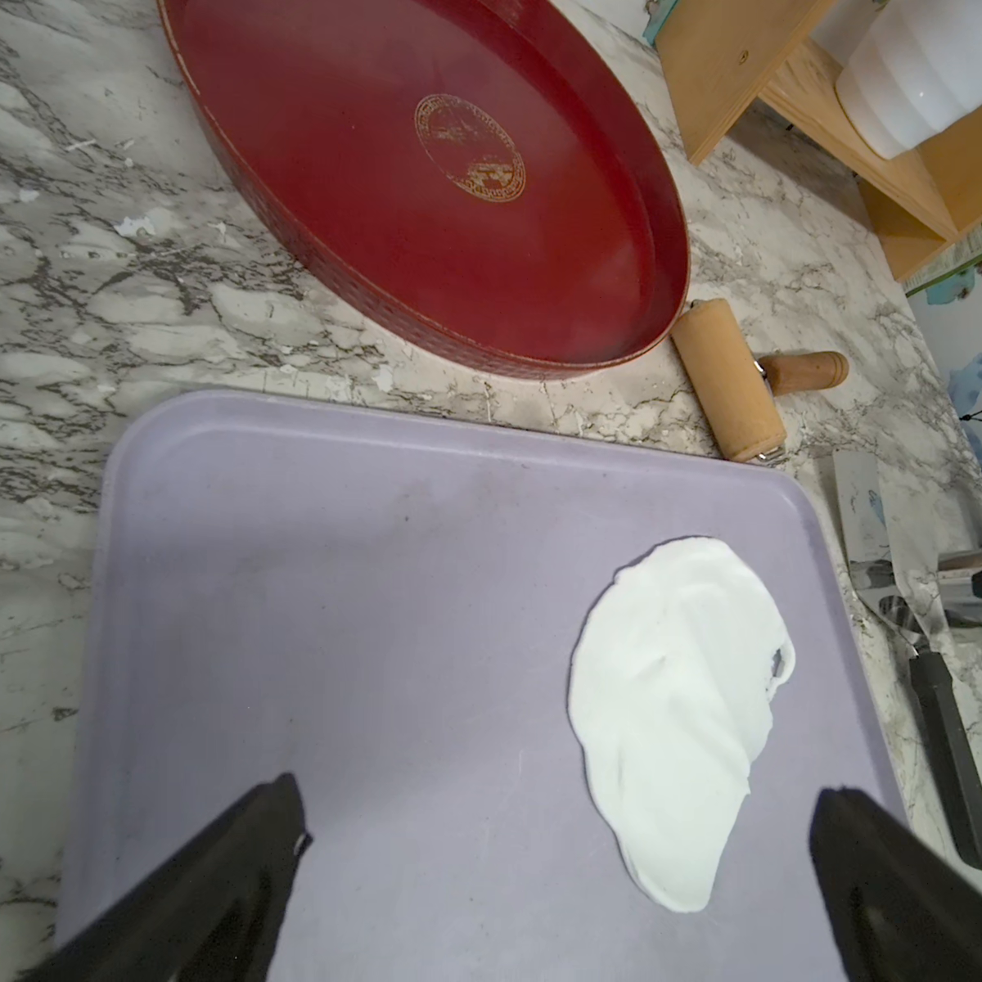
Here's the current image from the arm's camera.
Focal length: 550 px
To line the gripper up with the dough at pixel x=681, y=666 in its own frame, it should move 6.4 cm to the right and 10.7 cm down.
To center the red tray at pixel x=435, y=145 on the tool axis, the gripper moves 6.6 cm to the left and 11.5 cm up.
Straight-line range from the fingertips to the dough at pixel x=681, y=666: 19.6 cm.
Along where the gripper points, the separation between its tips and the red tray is 29.5 cm.
